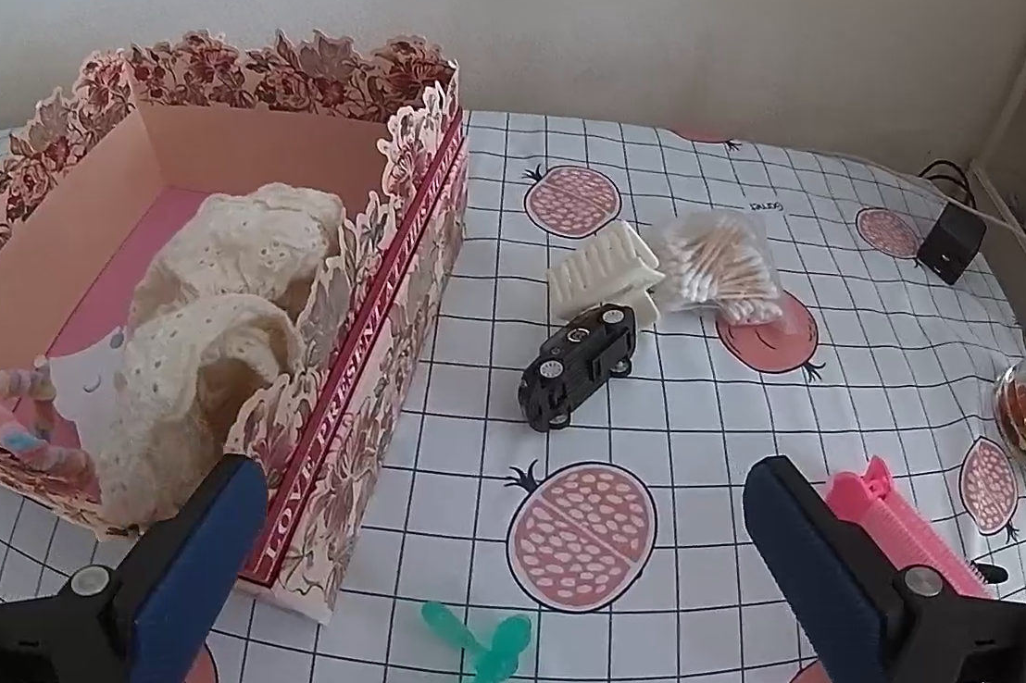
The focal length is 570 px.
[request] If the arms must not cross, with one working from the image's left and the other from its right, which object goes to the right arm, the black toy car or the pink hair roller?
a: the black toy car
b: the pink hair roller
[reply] b
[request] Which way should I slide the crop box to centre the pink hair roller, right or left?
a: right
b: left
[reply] a
